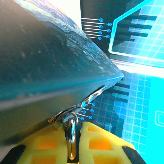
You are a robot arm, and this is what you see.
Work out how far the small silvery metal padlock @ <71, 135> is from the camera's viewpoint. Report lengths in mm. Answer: 71 mm.
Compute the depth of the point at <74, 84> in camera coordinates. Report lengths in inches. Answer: 2.6 in.
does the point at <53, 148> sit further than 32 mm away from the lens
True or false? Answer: True.
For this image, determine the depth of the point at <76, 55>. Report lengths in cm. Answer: 8.7 cm.
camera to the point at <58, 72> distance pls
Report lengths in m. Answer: 0.059 m.
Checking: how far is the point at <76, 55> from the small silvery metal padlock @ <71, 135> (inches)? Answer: 1.9 in.
